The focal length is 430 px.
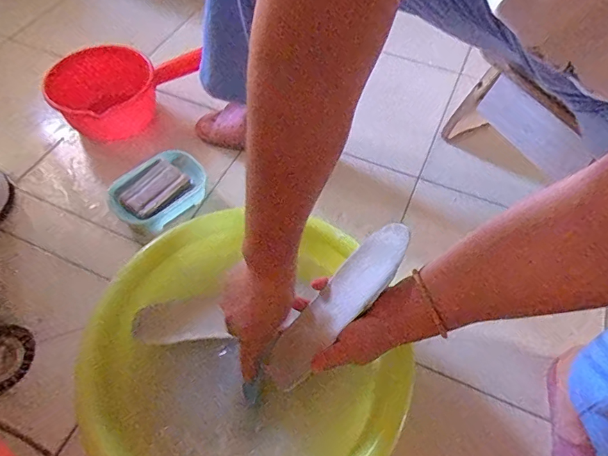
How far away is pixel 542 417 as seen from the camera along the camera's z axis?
1.661ft

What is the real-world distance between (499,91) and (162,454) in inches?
26.18

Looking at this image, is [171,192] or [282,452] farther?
[171,192]

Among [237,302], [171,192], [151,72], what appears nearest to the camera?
[237,302]

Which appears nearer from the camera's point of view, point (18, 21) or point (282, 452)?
point (282, 452)

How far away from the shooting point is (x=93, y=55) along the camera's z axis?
0.733 metres

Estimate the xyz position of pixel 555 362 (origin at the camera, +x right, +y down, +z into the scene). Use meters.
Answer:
(0.314, 0.168, 0.533)

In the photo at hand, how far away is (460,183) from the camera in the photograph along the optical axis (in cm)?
71.3

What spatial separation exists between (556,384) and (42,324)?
26.11 inches

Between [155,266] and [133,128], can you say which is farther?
[133,128]

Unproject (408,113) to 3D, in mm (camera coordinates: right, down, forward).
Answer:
(222, -242, 903)

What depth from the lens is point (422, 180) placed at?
2.336 feet

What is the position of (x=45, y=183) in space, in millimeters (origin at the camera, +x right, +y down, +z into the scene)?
(-424, -73, 697)

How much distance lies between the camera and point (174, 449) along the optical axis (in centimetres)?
44.2

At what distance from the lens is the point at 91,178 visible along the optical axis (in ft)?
2.333

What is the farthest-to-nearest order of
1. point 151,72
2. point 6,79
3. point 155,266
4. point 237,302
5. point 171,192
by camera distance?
1. point 6,79
2. point 151,72
3. point 171,192
4. point 155,266
5. point 237,302

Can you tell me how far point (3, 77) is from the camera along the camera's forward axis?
89.9 cm

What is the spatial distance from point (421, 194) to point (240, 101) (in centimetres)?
32.9

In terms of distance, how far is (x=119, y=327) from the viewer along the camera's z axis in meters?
0.494

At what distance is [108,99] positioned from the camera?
689 millimetres

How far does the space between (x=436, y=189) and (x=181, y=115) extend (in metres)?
0.462

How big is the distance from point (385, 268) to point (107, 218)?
463mm

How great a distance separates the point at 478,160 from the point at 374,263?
0.414 m
